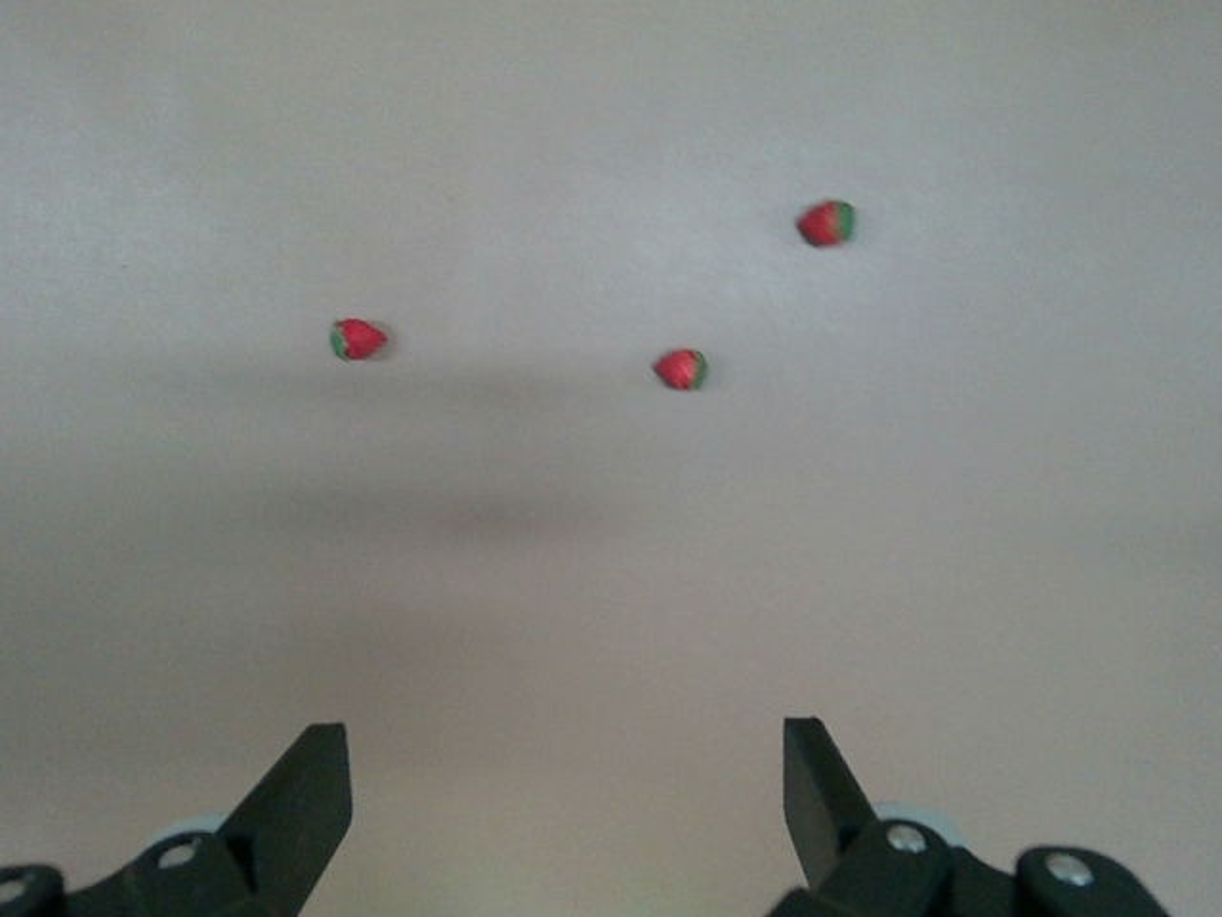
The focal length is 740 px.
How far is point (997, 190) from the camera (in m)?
0.526
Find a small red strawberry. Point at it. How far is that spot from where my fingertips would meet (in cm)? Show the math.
Where the fingertips would meet: pixel (567, 730), depth: about 16.4 cm
Small red strawberry: pixel (358, 339), depth: about 52.3 cm
Forward = object depth - fingertip depth = 52.3 - 16.4 = 35.9 cm
Right of the fingertips: about -17.2 cm
Down from the fingertips: about -14.7 cm
Distance = sqrt(forward^2 + right^2 + down^2) = sqrt(35.9^2 + (-17.2)^2 + (-14.7)^2) = 42.4 cm
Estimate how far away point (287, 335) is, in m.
0.546
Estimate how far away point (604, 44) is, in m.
0.504
